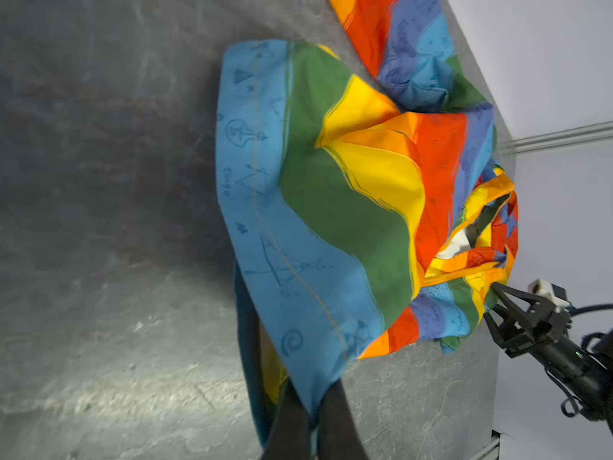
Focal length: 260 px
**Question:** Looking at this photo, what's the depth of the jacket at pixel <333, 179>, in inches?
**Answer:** About 6.4 in.

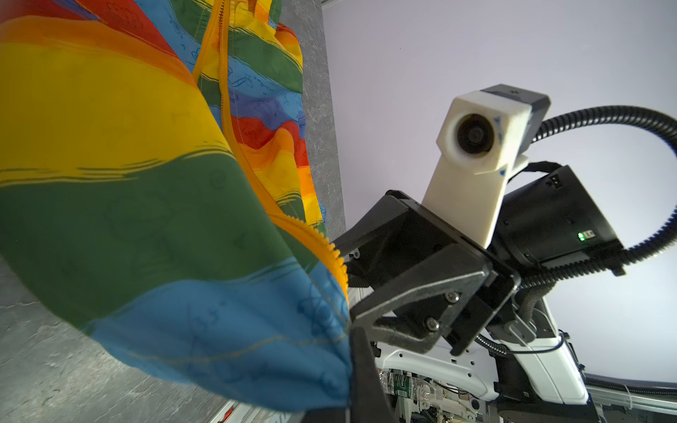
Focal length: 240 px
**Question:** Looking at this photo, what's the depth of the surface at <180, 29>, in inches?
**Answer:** About 9.9 in.

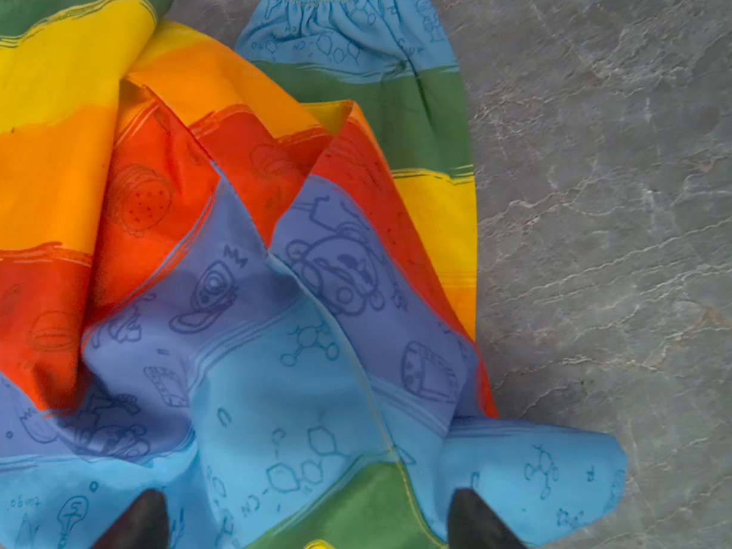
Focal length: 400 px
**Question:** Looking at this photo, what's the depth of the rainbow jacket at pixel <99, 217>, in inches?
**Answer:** About 5.9 in.

